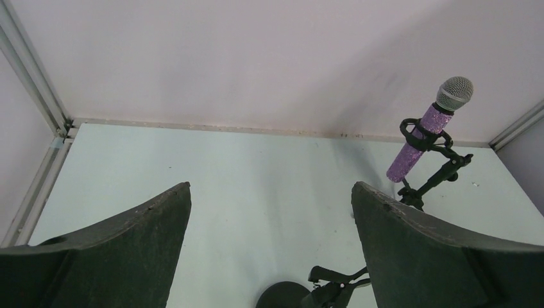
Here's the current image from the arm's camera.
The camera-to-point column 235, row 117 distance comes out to 25.8 inches.
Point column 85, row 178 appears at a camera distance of 20.1 inches.
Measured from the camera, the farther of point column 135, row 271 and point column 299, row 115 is point column 299, row 115.
